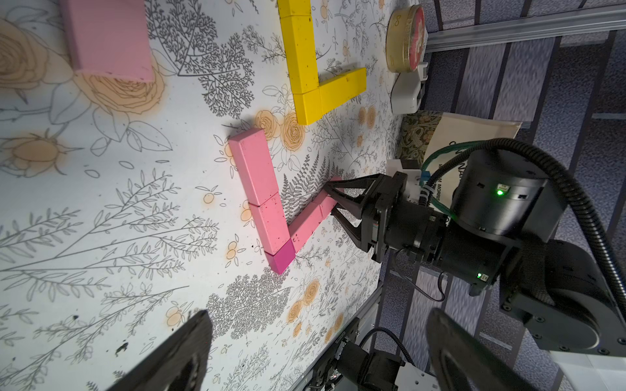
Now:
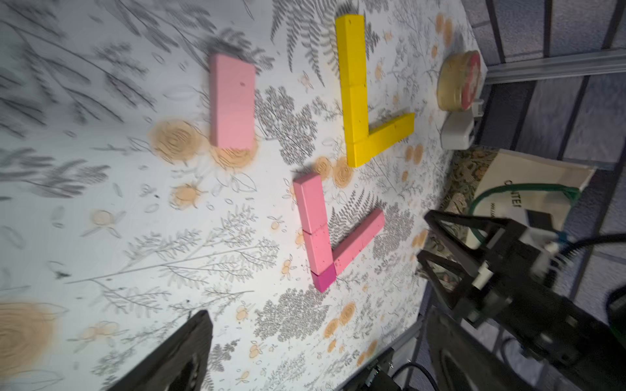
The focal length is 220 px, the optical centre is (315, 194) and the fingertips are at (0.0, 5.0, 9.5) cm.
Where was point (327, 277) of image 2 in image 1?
[284, 256]
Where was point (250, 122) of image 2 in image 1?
[140, 39]
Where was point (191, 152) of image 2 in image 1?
[31, 77]
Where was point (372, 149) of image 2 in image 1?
[324, 105]
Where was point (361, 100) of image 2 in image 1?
[307, 38]
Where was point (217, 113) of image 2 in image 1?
[71, 14]
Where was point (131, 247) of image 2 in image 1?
out of view
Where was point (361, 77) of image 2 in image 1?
[304, 7]
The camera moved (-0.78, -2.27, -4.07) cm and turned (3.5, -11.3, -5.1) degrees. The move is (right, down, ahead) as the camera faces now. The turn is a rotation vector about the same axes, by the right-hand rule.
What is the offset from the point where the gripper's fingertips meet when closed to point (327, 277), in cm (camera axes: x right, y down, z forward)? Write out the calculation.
Match in image 1: (284, 256)
Lens distortion: small
Without the rotation = (284, 256) rotated by (-3.5, 11.3, 5.1) degrees = (321, 269)
Disparity in y = 269 - 277 = -8 px, too small to triangulate
Estimated depth ~ 29.0 cm
Right of the camera ~ 1.5 cm
Down from the camera ~ 10.2 cm
Offset = (right, down, depth) - fingertips = (1.5, 10.2, 29.0) - (0.0, 5.0, 9.5) = (1.5, 5.2, 19.5) cm
If I closed now, would that point be between the fingertips? no
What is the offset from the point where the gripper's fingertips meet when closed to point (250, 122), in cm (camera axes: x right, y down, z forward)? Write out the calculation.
Match in image 1: (140, 39)
Lens distortion: small
Without the rotation = (140, 39) rotated by (-3.5, 11.3, 5.1) degrees = (218, 63)
Disparity in y = 63 - 122 = -59 px
Pixels from centre = 63 - 194 = -131 px
Depth = (focal length * move down - pixels from centre * move ahead) / disparity = (220 * (-2.27) - (-131) * (-4.07)) / (-59) = (-499.4 - 533.17) / (-59) = -1032.57 / (-59) = 17.5 cm
Right of the camera ~ -5.2 cm
Down from the camera ~ -5.4 cm
Offset = (right, down, depth) - fingertips = (-5.2, -5.4, 17.5) - (0.0, 5.0, 9.5) = (-5.2, -10.4, 8.0) cm
If I closed now, would that point be between the fingertips? no
